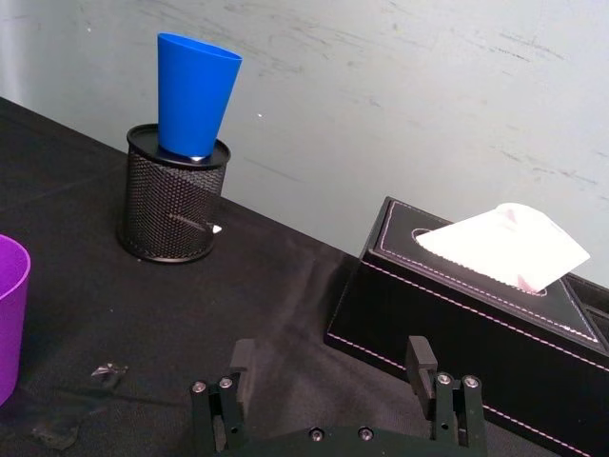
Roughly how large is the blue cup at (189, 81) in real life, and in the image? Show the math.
Physical size ≈ 9.4 cm
Endpoints: (167, 150), (202, 42)
Size in the image = √((202 - 167)² + (150 - 42)²) = 114 px
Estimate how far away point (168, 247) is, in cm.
32.0
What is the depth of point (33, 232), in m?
0.31
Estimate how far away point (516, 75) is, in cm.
53.7
